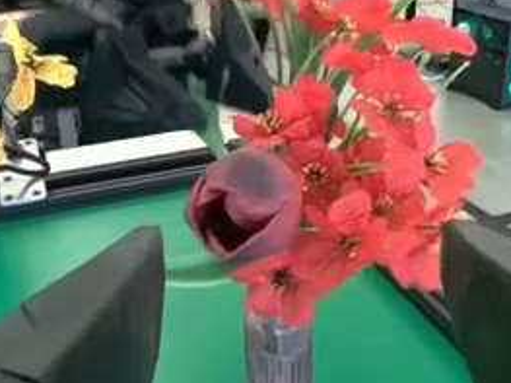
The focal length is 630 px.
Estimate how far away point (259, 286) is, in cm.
25.6
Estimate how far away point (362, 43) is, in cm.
24.9
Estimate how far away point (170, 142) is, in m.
0.86
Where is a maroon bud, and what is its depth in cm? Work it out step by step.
Pixel: (241, 205)
Endpoints: (190, 222), (299, 188)
Size in pixels = √((299 - 190)² + (222 - 188)²) = 114 px
Actual size ≈ 3.6 cm
Distance from the camera = focal length × actual size / size in pixels = 630 × 3.6 / 114 = 19.9 cm
